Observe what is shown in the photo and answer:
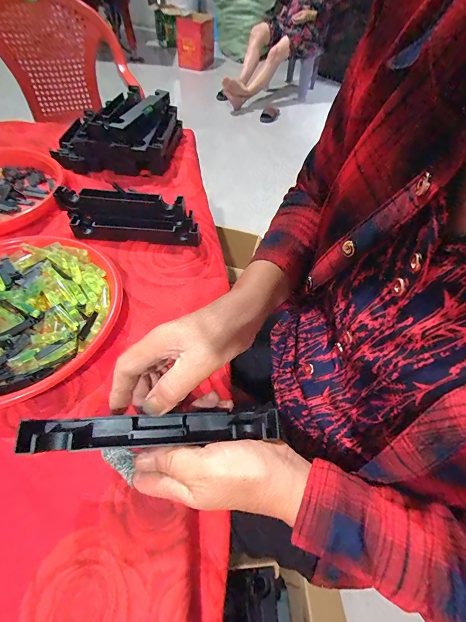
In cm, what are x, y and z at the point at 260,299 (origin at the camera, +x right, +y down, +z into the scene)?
(2.3, -1.0, 26.0)

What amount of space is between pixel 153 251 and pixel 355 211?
1.097ft

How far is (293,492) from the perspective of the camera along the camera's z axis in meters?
0.218

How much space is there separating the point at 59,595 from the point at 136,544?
0.062 m

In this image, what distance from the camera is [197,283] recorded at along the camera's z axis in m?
0.456

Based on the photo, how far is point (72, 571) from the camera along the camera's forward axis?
25.1cm

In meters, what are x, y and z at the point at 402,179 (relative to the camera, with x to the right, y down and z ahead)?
(0.103, -0.080, 0.186)

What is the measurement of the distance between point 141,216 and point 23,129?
450 mm

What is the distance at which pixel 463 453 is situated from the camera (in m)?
0.152

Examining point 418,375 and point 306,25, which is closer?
point 418,375

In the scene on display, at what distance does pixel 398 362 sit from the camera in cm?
20.5

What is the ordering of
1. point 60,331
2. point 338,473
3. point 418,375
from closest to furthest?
point 418,375, point 338,473, point 60,331

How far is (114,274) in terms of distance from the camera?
422 mm

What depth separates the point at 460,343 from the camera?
0.535 feet

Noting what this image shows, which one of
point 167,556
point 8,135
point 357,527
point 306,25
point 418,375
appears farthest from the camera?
point 306,25

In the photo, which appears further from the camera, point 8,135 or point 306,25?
point 306,25

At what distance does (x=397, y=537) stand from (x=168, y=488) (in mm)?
163

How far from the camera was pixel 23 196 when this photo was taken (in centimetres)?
53.0

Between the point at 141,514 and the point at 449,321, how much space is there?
292mm

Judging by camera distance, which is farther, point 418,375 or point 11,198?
point 11,198

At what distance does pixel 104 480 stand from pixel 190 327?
0.177m

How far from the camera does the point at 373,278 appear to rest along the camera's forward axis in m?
0.229

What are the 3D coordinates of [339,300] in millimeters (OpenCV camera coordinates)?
(93, -10, 266)
